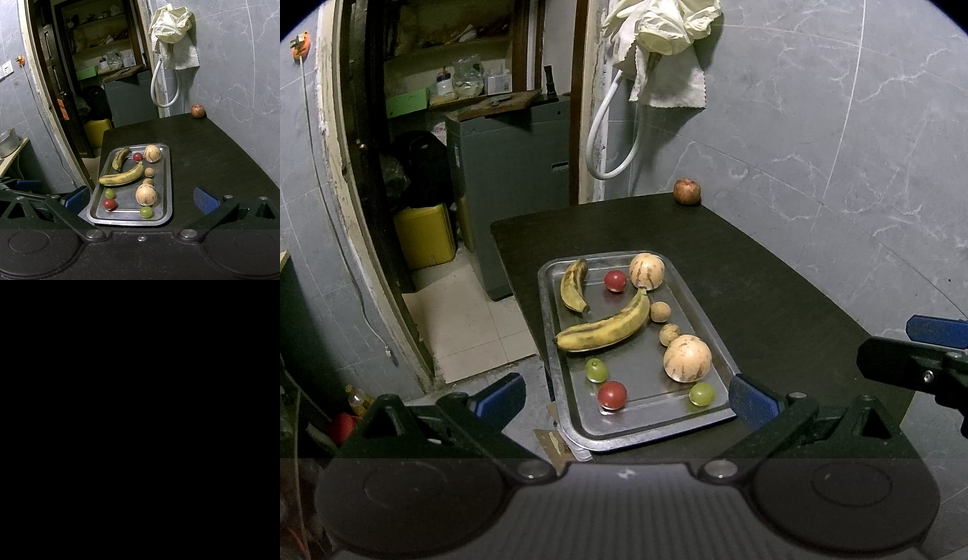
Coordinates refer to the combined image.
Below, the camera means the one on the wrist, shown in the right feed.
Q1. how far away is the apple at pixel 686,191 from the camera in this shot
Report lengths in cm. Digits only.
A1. 68.1

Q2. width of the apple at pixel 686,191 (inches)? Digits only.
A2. 2.5

